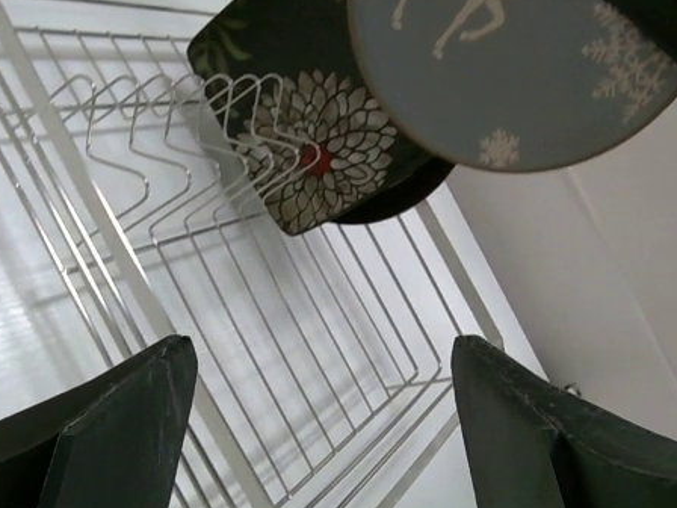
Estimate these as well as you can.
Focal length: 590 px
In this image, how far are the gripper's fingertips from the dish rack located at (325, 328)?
About 38.1 cm from the dish rack located at (325, 328).
